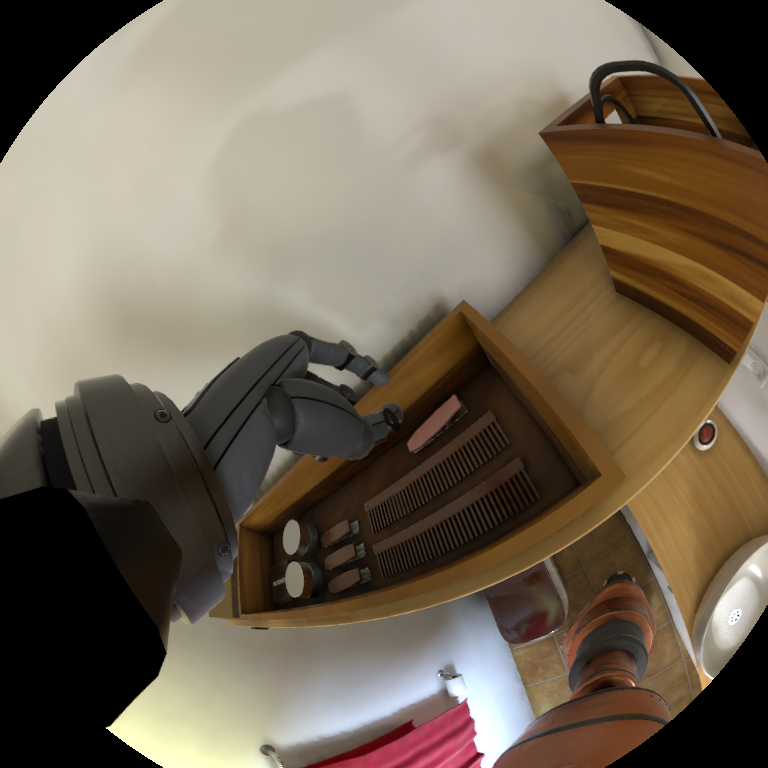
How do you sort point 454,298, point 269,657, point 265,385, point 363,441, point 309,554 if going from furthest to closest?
point 269,657 → point 309,554 → point 454,298 → point 363,441 → point 265,385

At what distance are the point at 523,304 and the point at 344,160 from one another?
0.637 feet

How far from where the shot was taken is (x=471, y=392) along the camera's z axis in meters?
0.216

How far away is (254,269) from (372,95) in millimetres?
152

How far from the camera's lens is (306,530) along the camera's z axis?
0.878 ft

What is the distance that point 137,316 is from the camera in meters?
0.152

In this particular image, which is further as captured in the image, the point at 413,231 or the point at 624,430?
the point at 413,231

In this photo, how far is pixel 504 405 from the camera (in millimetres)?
188

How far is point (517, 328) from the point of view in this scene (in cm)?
21.5

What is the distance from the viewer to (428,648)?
0.742 m

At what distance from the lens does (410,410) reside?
0.760 feet

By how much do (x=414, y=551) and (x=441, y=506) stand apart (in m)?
0.043

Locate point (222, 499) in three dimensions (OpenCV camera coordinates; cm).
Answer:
(-3.5, 2.5, 4.6)

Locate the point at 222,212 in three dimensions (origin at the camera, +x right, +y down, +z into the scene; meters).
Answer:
(-0.110, -0.117, 0.132)

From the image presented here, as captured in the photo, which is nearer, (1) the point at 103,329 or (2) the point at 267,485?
(1) the point at 103,329

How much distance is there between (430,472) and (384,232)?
0.618 feet

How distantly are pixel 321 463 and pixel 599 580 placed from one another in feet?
5.641

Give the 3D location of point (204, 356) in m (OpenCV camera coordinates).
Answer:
(-0.157, -0.024, 0.197)

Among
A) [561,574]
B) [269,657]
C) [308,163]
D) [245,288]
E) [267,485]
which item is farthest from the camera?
[561,574]

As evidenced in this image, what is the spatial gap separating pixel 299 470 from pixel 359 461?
0.066 m

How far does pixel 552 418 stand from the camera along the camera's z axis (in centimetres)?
11.8

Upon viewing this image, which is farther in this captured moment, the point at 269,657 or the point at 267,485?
the point at 269,657

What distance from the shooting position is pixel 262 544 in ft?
1.073
